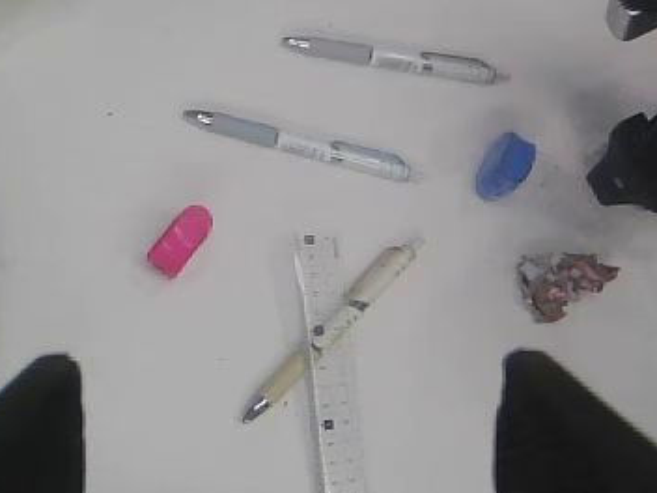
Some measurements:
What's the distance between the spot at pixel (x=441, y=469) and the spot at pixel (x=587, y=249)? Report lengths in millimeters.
165
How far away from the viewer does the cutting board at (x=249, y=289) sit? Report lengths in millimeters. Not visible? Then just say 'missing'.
missing
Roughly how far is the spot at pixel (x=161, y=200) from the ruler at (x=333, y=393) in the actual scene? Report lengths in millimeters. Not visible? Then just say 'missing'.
141
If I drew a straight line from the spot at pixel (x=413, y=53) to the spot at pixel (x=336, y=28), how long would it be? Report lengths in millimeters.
50
